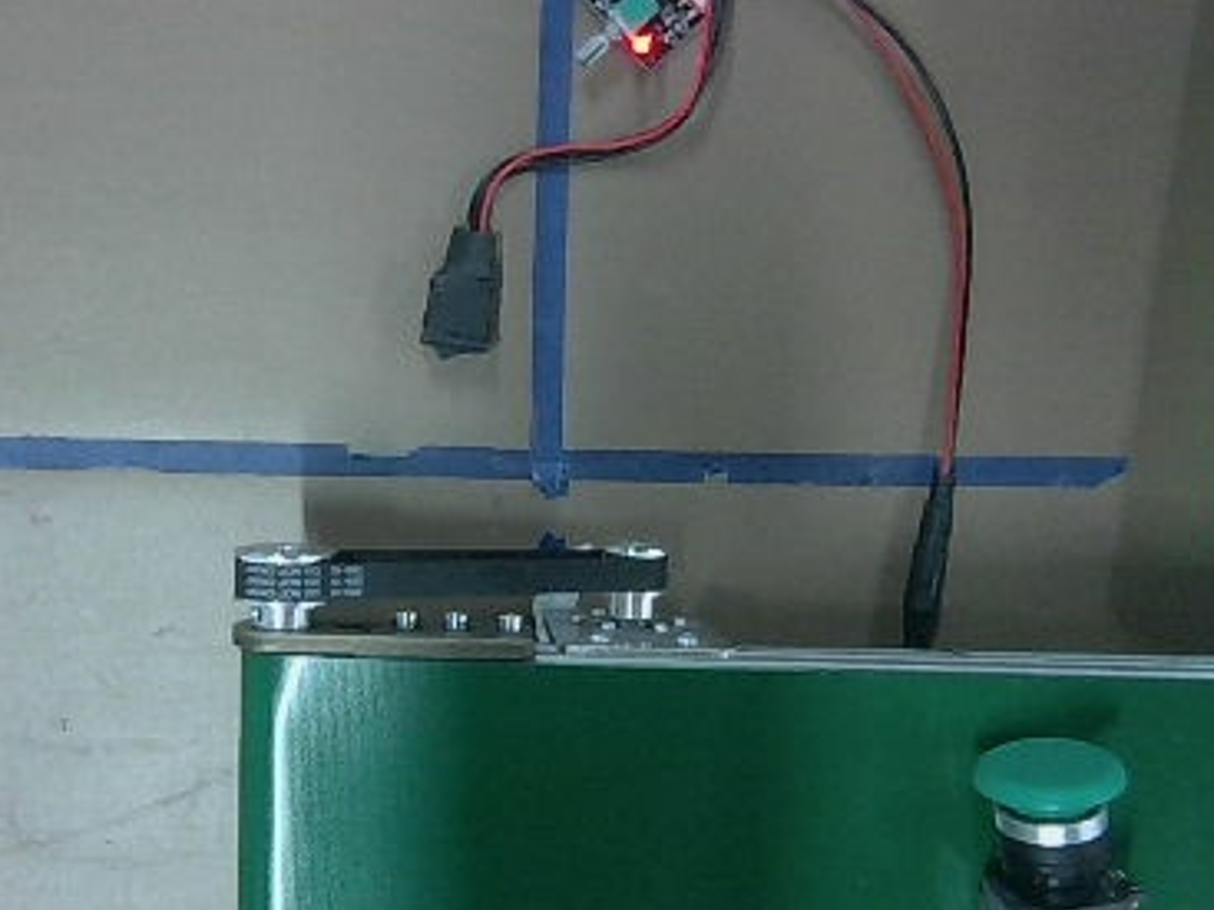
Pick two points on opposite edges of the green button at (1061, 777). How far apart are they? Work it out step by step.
Real span ≈ 3.9 cm
Opposite edges: (974, 777), (1126, 777)
Apparent span = 1126 − 974 = 152 px
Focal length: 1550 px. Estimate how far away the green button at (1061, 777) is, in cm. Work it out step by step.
Distance from the camera = focal length × real span / apparent span = 1550 × 3.9 / 152 = 39.8 cm
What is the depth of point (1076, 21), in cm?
46.5
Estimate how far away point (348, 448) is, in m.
0.480
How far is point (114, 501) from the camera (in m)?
0.479
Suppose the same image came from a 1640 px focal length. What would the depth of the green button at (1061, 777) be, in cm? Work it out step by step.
Distance from the camera = focal length × real span / apparent span = 1640 × 3.9 / 152 = 42.1 cm
